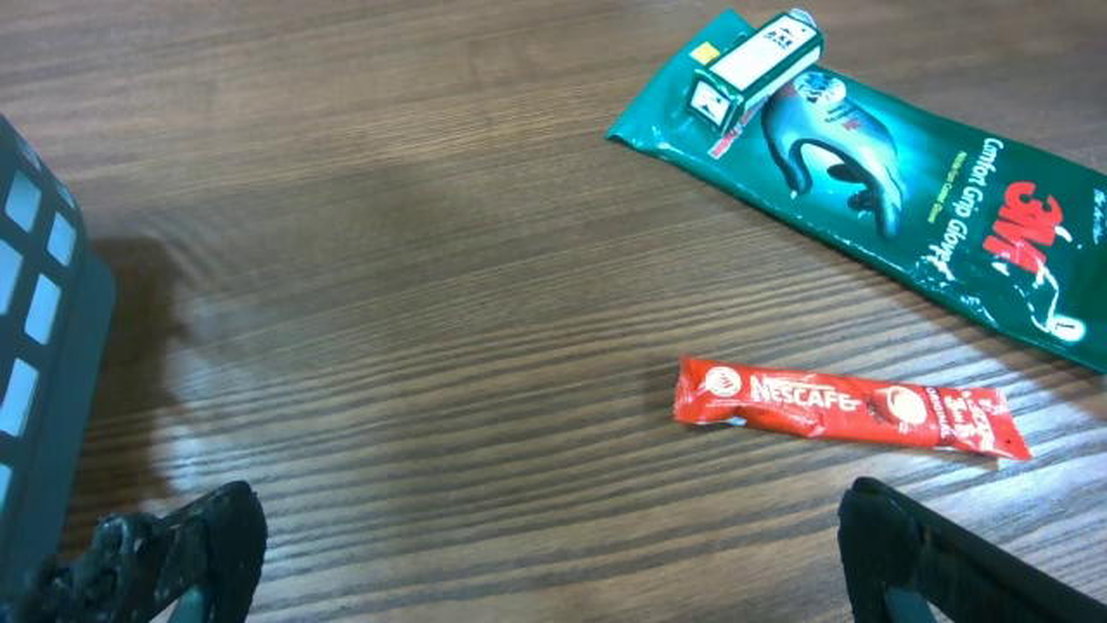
The red sachet at x=848, y=402 — how long is it? In inches, please. Just the number.
5.9
From where this photo was taken, how far away is the green packet at x=900, y=192? In inches, please. Just the number.
12.0
Width across the red sachet at x=848, y=402, please. In inches, please. Just the number.
1.2
